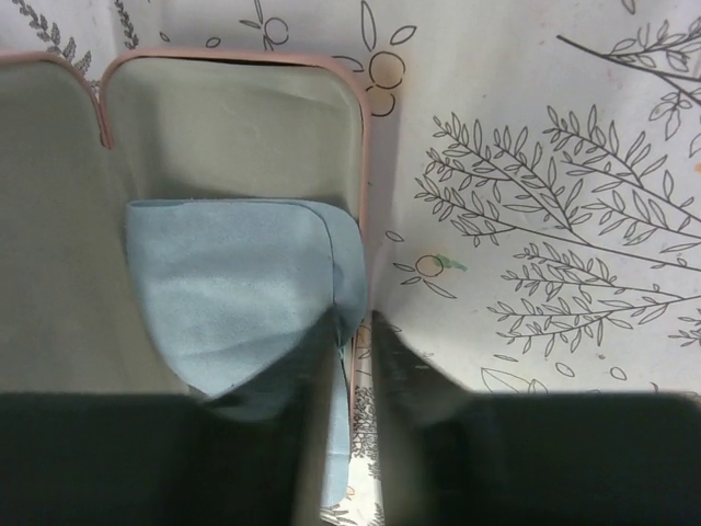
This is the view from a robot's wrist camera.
**whether the spot at pixel x=113, y=357 is farther from the viewer than the spot at pixel x=418, y=339
True or false?**
false

**Give me the depth of the spot at pixel x=427, y=228.**
~0.130 m

**Quick one: depth of the spot at pixel x=639, y=83?**
~0.096 m

**In this picture, how far from the camera is the spot at pixel x=615, y=223?**
~0.113 m

**Give me the depth of the spot at pixel x=458, y=218.**
~0.125 m

**Is the spot at pixel x=187, y=167 in excess of 0.09 m from the lens? True or false?**
true

**Between the spot at pixel x=639, y=83 and the spot at pixel x=458, y=218, what's the distance?**
~0.053 m

